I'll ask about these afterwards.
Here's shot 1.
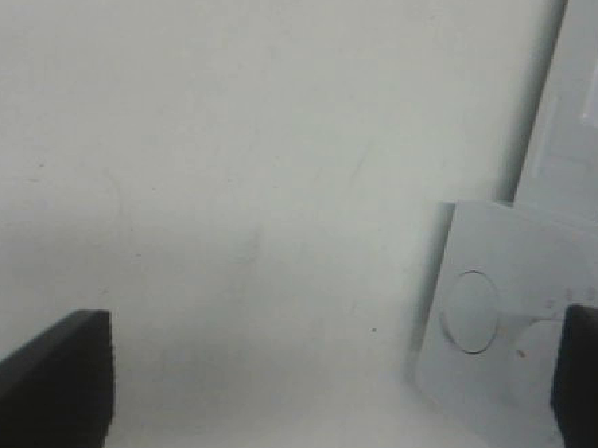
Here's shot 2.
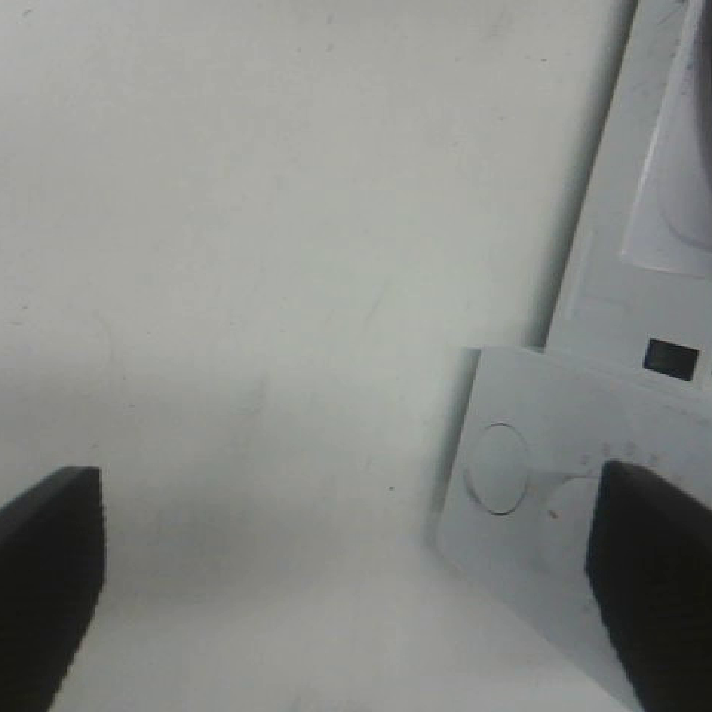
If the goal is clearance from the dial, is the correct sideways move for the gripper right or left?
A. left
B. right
A

